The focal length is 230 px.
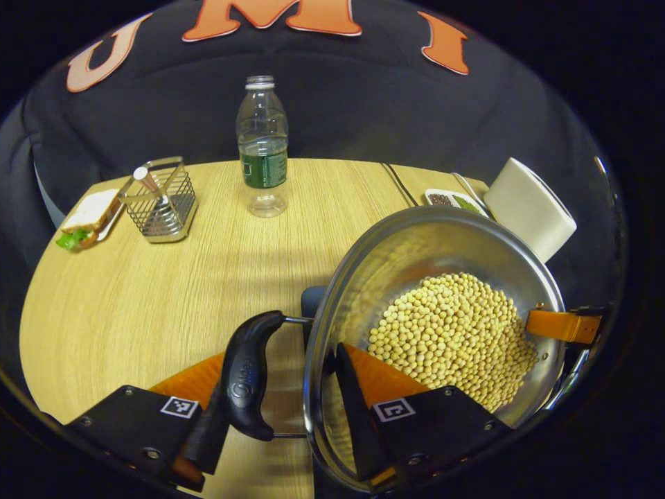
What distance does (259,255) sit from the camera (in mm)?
244

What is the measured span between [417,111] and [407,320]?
0.464 metres

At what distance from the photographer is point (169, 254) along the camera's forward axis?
219mm

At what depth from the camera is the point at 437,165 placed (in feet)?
1.646

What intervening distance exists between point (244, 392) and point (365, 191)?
1.152 ft

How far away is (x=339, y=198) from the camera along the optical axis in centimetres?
33.5

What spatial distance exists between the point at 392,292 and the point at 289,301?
0.101 m

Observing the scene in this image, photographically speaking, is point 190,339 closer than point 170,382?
No

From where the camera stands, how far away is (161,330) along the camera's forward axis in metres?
0.160

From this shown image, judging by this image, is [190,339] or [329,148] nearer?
[190,339]

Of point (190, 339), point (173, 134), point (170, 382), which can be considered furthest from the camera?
point (173, 134)

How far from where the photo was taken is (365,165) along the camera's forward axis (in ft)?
1.397

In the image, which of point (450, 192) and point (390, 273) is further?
point (450, 192)

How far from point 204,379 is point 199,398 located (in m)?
0.019

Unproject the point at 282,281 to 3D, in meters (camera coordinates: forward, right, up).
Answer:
(0.227, -0.052, -0.039)

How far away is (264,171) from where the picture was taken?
230mm

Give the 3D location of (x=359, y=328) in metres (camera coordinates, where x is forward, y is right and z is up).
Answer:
(0.174, 0.024, -0.074)

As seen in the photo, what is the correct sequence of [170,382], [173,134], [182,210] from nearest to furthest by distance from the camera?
[170,382] → [182,210] → [173,134]

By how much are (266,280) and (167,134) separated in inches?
17.52

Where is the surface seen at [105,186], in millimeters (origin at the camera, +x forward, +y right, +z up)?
(300, -535, 187)

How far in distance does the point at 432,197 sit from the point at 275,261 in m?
0.301

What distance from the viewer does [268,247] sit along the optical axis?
0.830 ft

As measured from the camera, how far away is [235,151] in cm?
41.4
